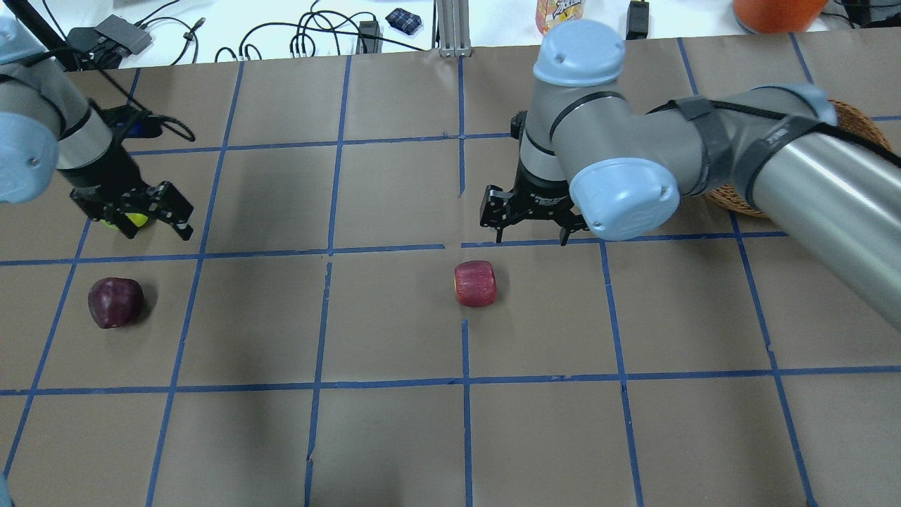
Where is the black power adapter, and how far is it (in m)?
(637, 13), 1.177 m
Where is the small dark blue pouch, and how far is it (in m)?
(407, 22), 1.203 m
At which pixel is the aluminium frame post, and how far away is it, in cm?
(452, 16), 97.3 cm
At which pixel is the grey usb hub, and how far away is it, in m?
(128, 35), 1.227 m
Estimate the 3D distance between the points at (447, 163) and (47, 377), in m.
0.78
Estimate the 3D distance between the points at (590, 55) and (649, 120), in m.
0.07
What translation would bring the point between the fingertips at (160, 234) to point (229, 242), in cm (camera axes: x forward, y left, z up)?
17.1, -2.5, -0.9
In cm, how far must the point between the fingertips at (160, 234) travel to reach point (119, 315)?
18.5
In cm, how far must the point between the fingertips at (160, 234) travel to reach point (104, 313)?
19.1
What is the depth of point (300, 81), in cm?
106.8
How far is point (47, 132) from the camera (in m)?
0.47
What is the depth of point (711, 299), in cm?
82.5
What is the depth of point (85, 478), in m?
0.76
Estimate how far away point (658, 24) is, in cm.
117.9
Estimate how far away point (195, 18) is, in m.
1.29
